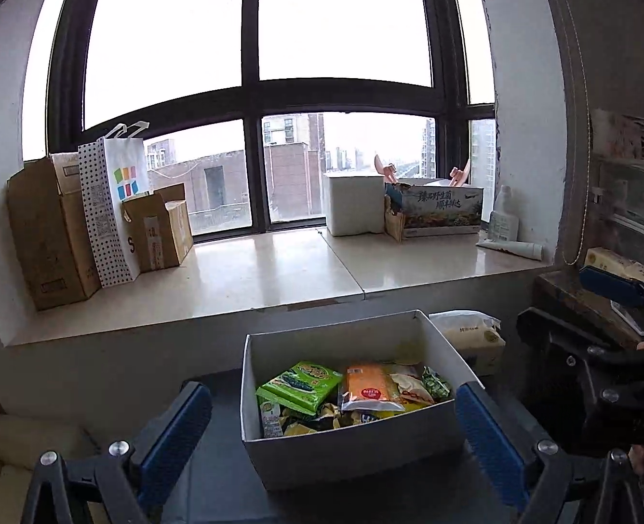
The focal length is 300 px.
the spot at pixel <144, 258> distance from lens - 728 mm
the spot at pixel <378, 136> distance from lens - 1017 mm
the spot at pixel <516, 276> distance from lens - 597 mm
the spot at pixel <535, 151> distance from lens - 620 mm
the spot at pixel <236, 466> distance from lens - 330 mm
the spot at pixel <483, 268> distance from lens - 618 mm
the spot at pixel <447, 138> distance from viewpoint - 1003 mm
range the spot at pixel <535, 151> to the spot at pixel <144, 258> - 1124 mm
